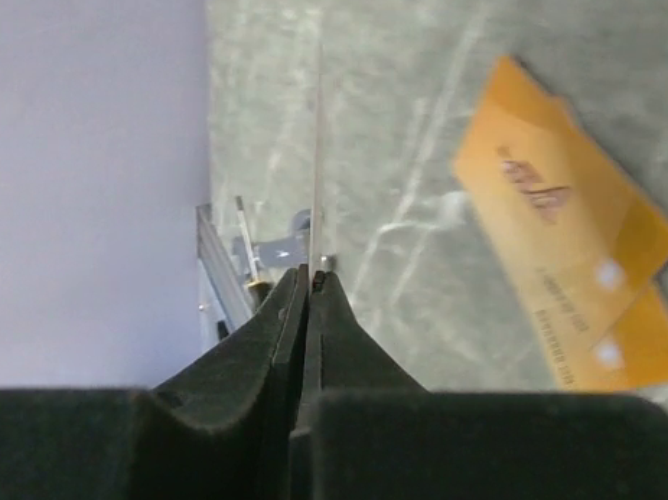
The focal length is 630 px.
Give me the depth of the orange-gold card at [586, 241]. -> Somewhere near 7.3in.
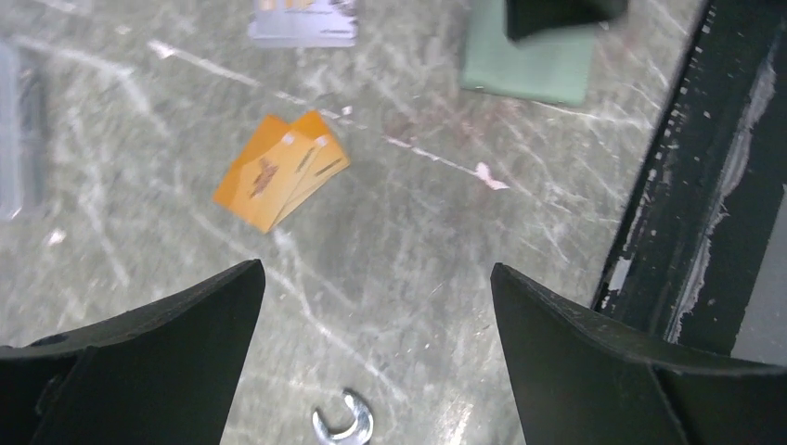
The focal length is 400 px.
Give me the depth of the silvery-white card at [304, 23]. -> Somewhere near 13.3in.
